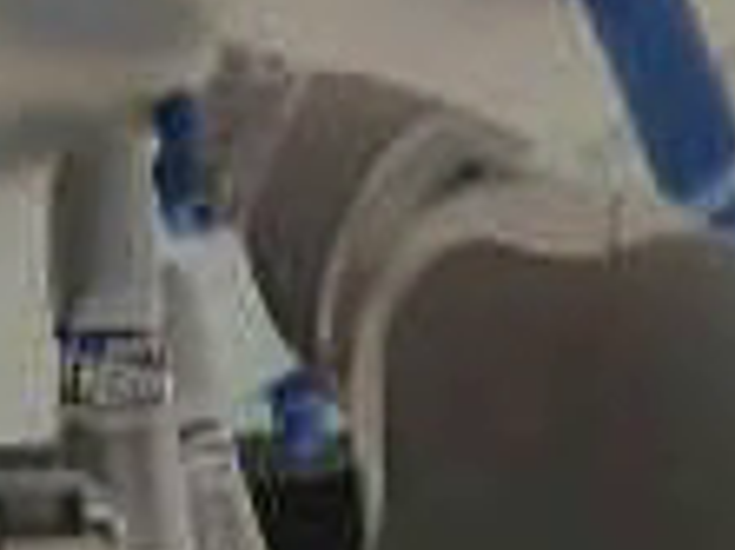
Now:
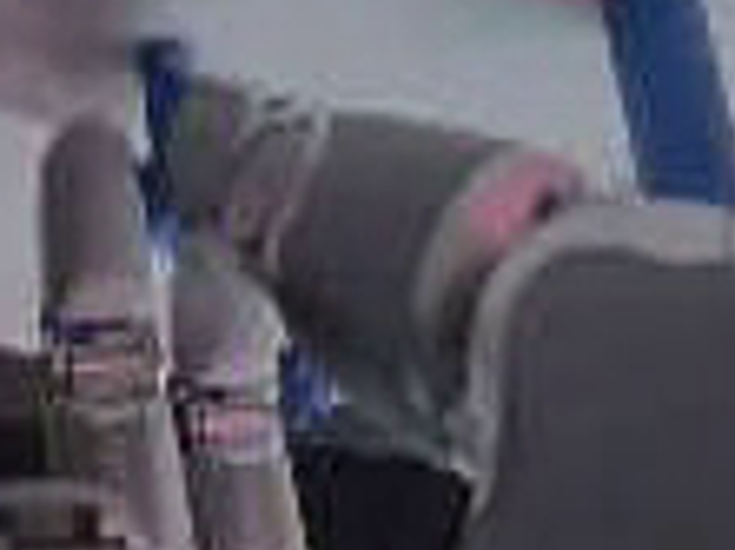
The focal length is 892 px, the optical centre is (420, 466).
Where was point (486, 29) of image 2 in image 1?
[469, 23]
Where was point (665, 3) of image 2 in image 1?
out of view
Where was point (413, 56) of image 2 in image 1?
[403, 62]
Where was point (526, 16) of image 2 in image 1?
out of view
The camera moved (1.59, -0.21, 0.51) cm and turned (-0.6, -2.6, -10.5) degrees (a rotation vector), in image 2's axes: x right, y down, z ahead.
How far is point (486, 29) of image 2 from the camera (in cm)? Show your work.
In image 1: (469, 23)
Lens distortion: too large to triangulate
Depth by eye: about 14.6 cm
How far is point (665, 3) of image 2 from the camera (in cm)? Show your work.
In image 1: out of view, so can't triangulate
Depth by eye: about 12.2 cm
